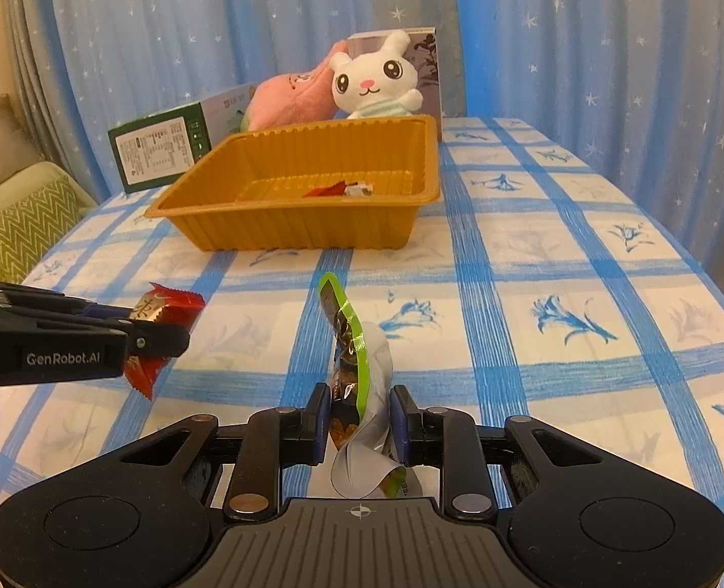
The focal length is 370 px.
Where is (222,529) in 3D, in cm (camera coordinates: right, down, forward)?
(-2.3, 3.8, 5.0)

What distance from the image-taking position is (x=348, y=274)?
311mm

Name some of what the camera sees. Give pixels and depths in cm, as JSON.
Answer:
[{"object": "curtain", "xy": [615, 42], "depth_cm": 49.4}]

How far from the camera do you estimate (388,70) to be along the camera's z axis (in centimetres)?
44.5

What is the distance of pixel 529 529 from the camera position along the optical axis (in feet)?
0.155

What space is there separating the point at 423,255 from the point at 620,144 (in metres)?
0.626

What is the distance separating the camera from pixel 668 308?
229 millimetres

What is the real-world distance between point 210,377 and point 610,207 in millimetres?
425

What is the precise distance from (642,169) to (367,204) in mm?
696

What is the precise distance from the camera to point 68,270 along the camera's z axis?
391mm

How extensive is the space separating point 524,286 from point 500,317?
1.63 inches

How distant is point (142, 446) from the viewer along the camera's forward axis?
71 millimetres

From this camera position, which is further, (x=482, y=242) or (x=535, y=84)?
(x=535, y=84)

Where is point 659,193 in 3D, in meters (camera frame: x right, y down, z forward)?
(0.673, -0.233, 0.645)

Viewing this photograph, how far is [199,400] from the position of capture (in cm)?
22.2

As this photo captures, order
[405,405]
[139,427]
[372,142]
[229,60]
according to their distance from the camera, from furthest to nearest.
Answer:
[229,60], [372,142], [139,427], [405,405]

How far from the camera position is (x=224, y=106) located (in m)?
0.565

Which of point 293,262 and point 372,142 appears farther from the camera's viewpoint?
point 372,142
